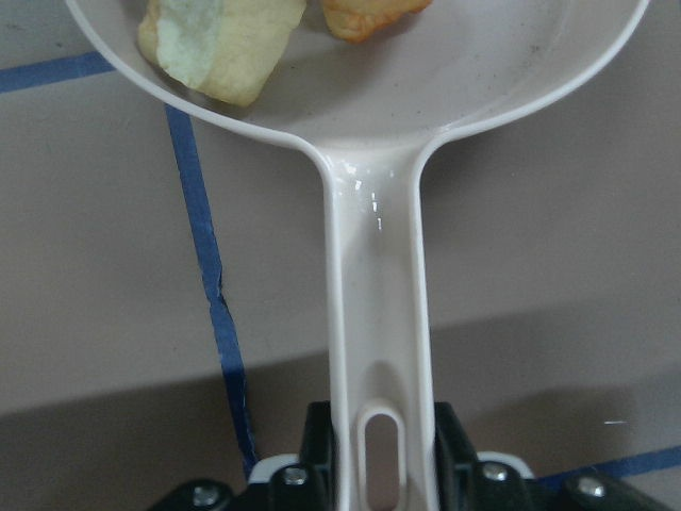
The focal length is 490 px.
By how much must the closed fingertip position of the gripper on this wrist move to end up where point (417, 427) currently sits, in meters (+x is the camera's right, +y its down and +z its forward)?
(0.010, -0.009, -0.019)

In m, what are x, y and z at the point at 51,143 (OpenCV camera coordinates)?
(-0.135, -0.053, 0.230)

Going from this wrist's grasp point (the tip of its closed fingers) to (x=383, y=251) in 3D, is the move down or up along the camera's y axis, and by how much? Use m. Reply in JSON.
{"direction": "up", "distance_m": 0.059}

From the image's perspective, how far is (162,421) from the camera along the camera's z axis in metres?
0.24

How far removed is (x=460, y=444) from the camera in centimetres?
12.9

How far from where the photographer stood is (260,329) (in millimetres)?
236

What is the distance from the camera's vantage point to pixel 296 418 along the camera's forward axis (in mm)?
239

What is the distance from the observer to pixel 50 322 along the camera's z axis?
0.24m

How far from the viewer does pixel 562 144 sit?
0.23 m

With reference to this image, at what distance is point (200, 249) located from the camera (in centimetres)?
23.3

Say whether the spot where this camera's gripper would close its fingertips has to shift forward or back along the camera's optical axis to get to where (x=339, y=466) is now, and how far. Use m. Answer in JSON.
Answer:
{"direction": "back", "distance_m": 0.024}

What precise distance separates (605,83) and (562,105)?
0.02 m

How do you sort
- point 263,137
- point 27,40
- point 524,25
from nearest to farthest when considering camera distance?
point 263,137
point 524,25
point 27,40

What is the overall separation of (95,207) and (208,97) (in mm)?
80

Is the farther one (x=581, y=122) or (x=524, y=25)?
(x=581, y=122)

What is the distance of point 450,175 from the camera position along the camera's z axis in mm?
230

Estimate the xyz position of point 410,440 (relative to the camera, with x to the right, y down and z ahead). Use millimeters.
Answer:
(20, 53, 144)

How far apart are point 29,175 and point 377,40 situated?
17.2 centimetres

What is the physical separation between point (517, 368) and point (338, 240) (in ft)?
0.44

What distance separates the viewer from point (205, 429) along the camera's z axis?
239mm

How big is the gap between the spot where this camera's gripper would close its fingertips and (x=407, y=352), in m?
0.03

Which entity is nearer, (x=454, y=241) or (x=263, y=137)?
(x=263, y=137)

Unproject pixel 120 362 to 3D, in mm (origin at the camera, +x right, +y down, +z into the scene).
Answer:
(-106, 51, 238)

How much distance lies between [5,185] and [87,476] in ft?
0.48

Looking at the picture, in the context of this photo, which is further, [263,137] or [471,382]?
[471,382]

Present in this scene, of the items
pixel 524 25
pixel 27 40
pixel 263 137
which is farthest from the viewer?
pixel 27 40

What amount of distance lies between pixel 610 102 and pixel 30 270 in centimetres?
28.3
